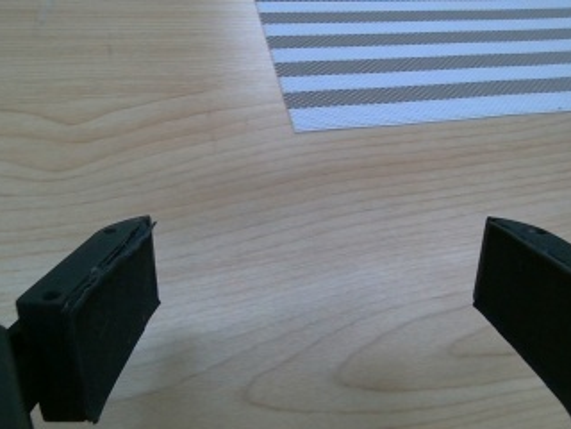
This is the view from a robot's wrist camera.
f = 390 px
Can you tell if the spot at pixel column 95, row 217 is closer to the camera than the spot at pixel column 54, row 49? yes
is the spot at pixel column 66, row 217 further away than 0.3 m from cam no
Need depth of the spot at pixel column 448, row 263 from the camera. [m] about 0.146 m
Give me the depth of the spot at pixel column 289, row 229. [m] about 0.146 m
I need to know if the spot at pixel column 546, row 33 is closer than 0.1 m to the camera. no
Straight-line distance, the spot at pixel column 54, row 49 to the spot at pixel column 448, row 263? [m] about 0.201 m
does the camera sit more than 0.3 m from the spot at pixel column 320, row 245 no
